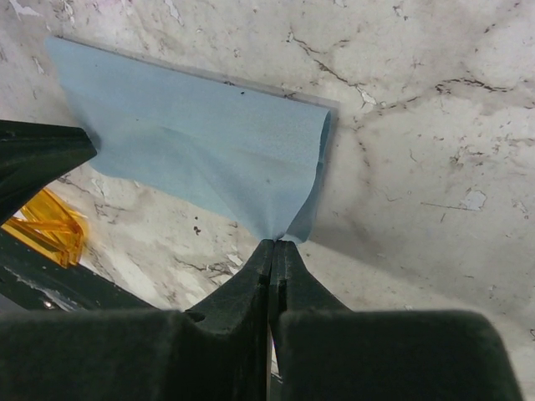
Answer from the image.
**Question:** Would the gripper still be short of the light blue cloth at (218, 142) after advancing 6 centimeters in the direction it points?
**Answer:** no

**Question:** Is the light blue cloth located on the left relative to the gripper in this image?
**Answer:** yes

